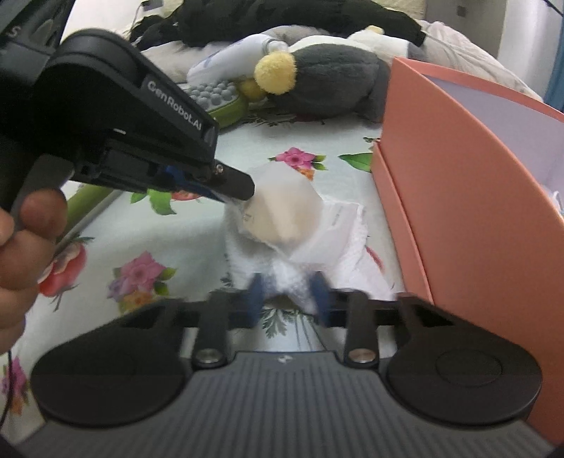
farther of the spot at column 374, row 276 and the spot at column 231, row 49: The spot at column 231, row 49
the spot at column 226, row 167 to the spot at column 312, row 390 dist: 12.7 cm
more distant of the spot at column 226, row 167 / the spot at column 65, row 272: The spot at column 65, row 272
the spot at column 312, row 390 camera range: 4.5 cm
direct distance the spot at column 374, row 276–the spot at column 231, row 49: 31.9 cm
